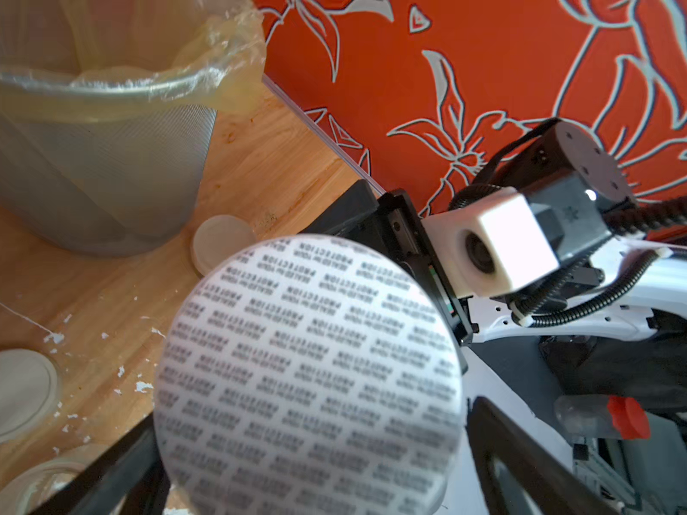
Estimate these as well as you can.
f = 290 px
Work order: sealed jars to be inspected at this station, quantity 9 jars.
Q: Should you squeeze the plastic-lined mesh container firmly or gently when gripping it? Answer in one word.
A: Gently.
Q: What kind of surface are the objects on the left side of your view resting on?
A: They are resting on a light brown wooden surface.
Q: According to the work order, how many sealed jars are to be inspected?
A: The work order says 9 jars are to be inspected.
Q: lateral delta fingertips to the loose cream lid at pixel (1, 395)
Use mm. Format: JSON Use signs: + is right.
A: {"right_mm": -316}
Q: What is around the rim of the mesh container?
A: A translucent yellowish plastic bag or liner is folded over its rim.
Q: How far forward until the jaws are level with the loose cream lid at pixel (1, 395) (mm)? Format: JSON
A: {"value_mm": 130}
